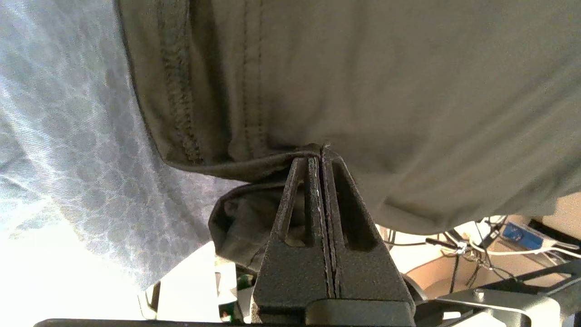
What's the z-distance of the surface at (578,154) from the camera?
About 24.6 centimetres

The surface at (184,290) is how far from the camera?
About 45.6 centimetres

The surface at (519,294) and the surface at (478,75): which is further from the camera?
The surface at (519,294)

